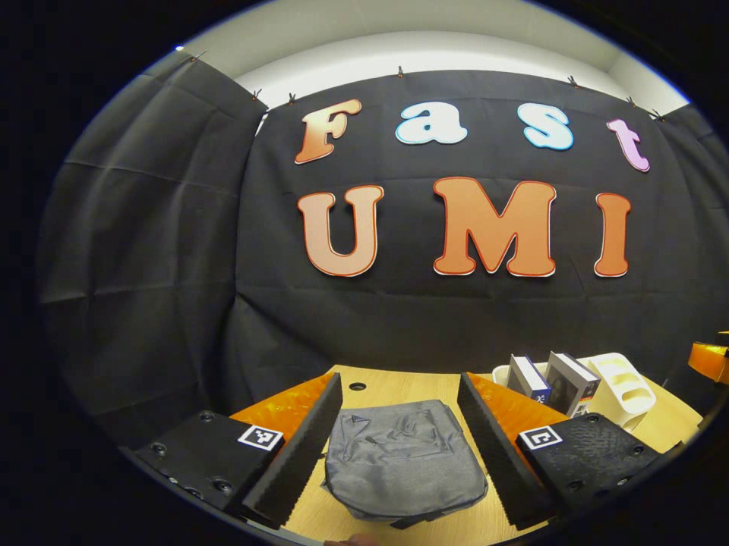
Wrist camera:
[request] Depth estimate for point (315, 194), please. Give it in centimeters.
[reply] I'd estimate 79.1 centimeters.
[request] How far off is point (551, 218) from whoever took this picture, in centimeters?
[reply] About 53.8 centimeters from the camera.
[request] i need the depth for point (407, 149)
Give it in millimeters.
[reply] It's about 656 millimeters away.
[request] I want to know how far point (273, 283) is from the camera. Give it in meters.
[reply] Roughly 0.911 meters.
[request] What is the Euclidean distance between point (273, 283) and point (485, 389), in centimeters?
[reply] Just about 91.2 centimeters.
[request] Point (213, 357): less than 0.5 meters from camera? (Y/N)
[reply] N.
